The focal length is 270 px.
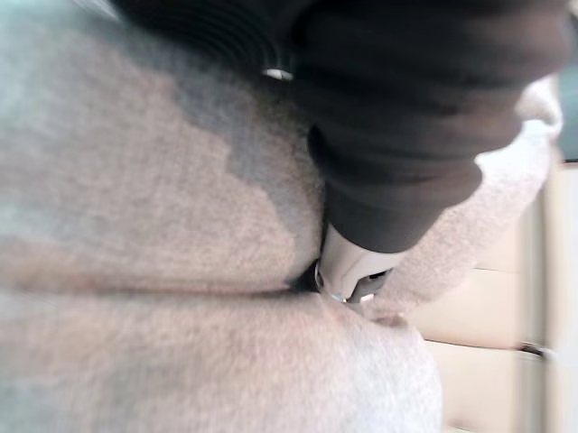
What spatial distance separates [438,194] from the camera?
6.8 centimetres

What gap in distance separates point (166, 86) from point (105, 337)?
62 millimetres

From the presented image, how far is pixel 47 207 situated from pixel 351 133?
0.070 m

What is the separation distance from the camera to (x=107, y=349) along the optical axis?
66 mm

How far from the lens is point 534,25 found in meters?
0.039

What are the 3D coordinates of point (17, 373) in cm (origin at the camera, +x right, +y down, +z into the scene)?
(-5.8, 3.1, 5.6)

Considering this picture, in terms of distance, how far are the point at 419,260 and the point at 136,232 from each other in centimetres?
7.9

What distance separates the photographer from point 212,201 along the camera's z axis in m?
0.072

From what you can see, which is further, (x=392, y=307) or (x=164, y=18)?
(x=392, y=307)

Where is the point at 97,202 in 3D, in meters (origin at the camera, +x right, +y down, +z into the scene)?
(-0.047, -0.005, 0.066)

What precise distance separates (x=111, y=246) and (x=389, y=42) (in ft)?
0.249

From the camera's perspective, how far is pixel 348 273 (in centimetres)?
7.8

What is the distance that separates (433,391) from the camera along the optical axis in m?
0.098

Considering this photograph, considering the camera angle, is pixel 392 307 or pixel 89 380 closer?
pixel 89 380

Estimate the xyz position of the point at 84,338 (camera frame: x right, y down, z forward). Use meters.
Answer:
(-0.050, 0.027, 0.064)

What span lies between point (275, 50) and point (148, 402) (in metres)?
0.087

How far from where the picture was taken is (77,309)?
0.066 metres

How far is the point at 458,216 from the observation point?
0.078 metres

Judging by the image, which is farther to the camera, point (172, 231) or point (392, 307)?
point (392, 307)

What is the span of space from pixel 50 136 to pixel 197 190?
0.033 metres

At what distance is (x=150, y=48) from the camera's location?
6.1cm
